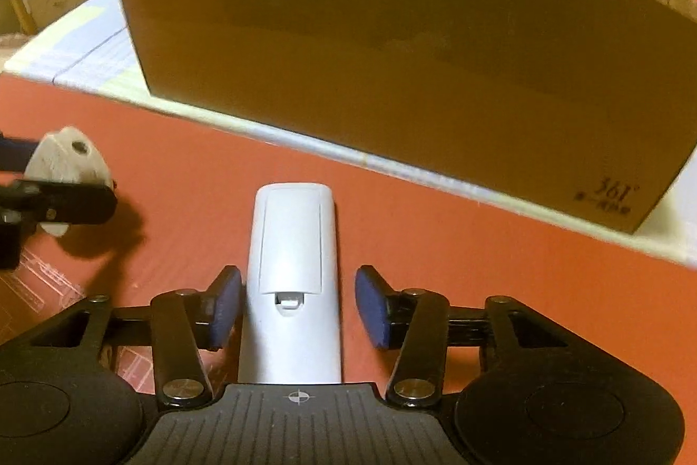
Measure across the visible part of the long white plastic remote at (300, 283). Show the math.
Actual span ≈ 3.2 cm
Opposite edges: (246, 283), (337, 283)
Span in the image = 337 - 246 = 91 px
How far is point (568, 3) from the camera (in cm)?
11.2
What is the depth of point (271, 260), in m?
0.142
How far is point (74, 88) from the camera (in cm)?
29.4
